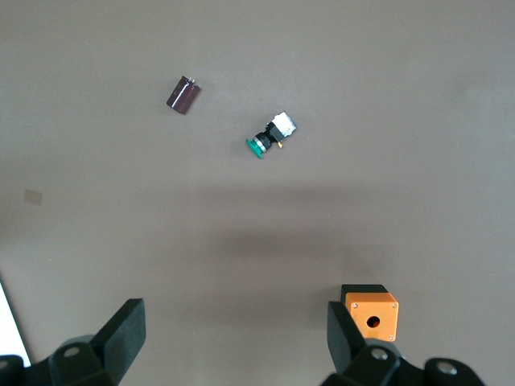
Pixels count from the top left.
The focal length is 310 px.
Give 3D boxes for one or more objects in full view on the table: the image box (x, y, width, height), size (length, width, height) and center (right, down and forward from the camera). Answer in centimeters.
- dark brown capacitor: [167, 76, 34, 38]; [5.2, 3.3, 2.1]; [-11.5, -15.4, 49.2] cm

